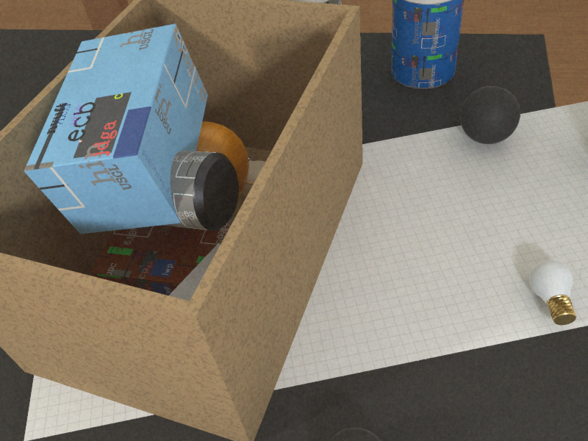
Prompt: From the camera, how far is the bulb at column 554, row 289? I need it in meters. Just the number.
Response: 0.433

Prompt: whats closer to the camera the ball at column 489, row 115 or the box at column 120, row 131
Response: box

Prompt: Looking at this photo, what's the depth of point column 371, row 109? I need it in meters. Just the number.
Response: 0.640

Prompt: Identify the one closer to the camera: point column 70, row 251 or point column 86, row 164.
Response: point column 86, row 164

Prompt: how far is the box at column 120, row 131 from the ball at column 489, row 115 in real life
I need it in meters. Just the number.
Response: 0.353

